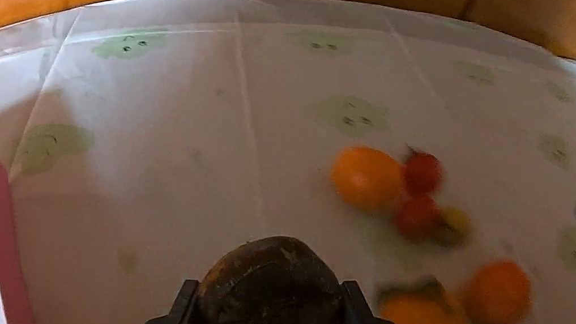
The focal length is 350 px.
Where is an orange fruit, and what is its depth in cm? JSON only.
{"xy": [367, 178], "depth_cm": 18.4}
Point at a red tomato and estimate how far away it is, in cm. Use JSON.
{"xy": [418, 214], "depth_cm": 18.3}
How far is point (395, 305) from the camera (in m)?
0.15
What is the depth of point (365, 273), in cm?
17.8
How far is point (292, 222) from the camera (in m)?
0.19
